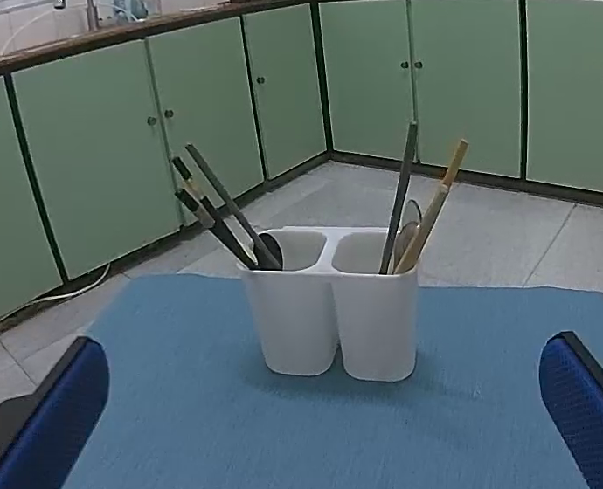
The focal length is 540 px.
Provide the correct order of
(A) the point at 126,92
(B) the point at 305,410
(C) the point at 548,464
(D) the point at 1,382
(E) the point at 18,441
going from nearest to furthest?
1. (E) the point at 18,441
2. (C) the point at 548,464
3. (B) the point at 305,410
4. (D) the point at 1,382
5. (A) the point at 126,92

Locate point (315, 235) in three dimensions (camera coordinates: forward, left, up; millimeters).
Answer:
(492, -12, 8)

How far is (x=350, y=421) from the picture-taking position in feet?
1.448

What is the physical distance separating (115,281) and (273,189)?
2.753 ft

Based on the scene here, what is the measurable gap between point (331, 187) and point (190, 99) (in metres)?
0.723

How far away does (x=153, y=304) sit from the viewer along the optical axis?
643mm

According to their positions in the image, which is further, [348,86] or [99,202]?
[348,86]

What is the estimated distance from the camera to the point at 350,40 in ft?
7.061

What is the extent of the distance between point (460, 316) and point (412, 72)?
5.526 feet

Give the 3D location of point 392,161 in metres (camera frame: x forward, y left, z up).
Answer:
(2.293, -0.397, 0.360)

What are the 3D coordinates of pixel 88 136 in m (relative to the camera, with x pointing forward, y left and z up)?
(1.563, 0.669, 0.324)

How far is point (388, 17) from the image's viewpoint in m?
1.975

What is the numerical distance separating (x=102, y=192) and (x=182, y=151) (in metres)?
0.336

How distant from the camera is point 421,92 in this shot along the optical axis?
6.698 feet

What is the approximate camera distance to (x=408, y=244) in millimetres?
414

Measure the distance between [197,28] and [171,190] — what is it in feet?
1.912

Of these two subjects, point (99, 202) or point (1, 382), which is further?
point (99, 202)

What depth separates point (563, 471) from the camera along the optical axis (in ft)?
1.145

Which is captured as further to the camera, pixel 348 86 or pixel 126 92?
pixel 348 86

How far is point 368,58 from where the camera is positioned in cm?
213.4

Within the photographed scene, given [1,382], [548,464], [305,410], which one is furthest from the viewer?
[1,382]

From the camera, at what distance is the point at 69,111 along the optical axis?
4.896 feet

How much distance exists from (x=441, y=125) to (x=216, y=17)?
975 millimetres
